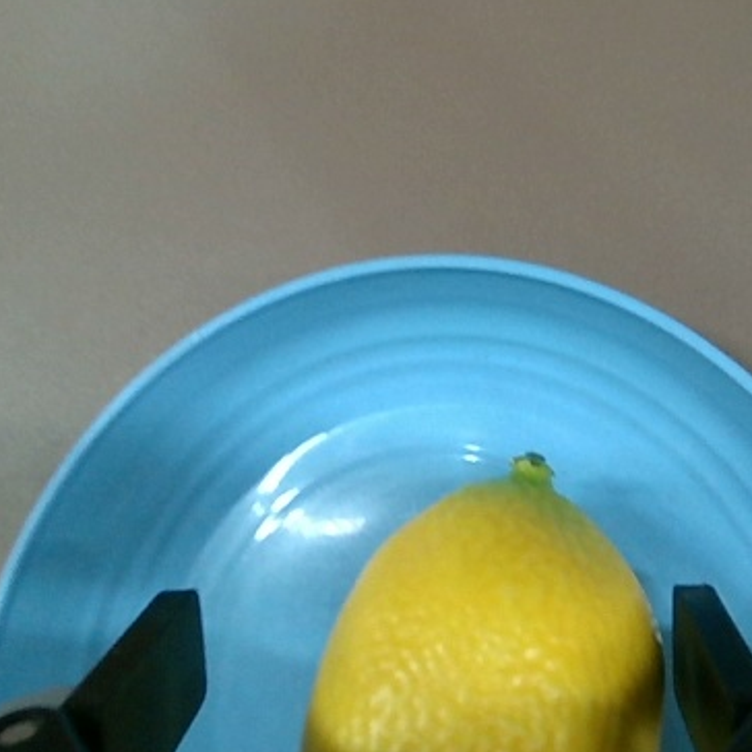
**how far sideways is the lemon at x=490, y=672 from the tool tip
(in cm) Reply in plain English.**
To line the gripper up with the lemon at x=490, y=672, it needs to move 1.0 centimeters to the right.

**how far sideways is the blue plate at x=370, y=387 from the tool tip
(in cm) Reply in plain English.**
To line the gripper up with the blue plate at x=370, y=387, it needs to move 1.8 centimeters to the left.

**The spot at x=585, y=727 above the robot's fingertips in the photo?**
No.

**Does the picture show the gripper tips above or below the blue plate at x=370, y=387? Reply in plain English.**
The gripper tips appear below the blue plate at x=370, y=387 in the picture.

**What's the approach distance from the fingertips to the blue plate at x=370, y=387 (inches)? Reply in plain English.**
The remaining forward travel before the fingers are even with the blue plate at x=370, y=387 is 1.2 inches.

